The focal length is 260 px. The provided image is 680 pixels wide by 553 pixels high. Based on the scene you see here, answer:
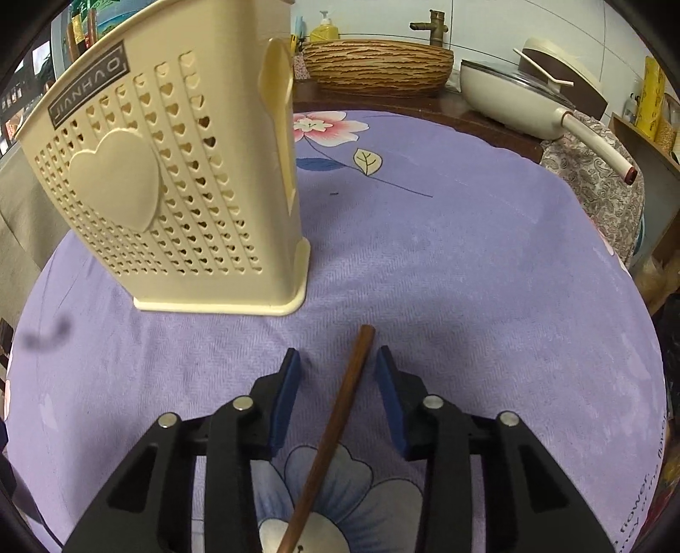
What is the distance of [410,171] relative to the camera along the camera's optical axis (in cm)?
23.1

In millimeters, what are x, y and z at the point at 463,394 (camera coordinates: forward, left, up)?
(111, -61, -52)

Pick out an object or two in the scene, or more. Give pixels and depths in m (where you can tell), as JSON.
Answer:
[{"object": "purple flowery cloth", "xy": [467, 255], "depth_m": 0.163}, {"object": "long handle", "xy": [599, 147]}, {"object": "woven brown basket", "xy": [378, 68], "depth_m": 0.382}, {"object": "long brown wooden chopstick", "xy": [335, 421], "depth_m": 0.107}]

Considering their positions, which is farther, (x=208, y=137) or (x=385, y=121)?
(x=385, y=121)

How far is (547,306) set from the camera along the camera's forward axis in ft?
0.43

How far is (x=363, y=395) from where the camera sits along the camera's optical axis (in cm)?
11.6

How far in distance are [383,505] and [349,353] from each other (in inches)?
3.09

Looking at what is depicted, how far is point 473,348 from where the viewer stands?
0.12 metres

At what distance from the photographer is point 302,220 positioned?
0.19 m

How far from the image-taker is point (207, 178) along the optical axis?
0.07 metres

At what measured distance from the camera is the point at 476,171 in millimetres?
231

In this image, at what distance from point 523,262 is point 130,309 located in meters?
0.29

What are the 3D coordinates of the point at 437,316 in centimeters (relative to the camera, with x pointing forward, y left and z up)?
(13.8, -5.4, -1.6)

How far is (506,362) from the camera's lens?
0.381 ft

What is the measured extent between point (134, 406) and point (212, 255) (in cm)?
10.8

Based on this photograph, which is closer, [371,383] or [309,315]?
[371,383]
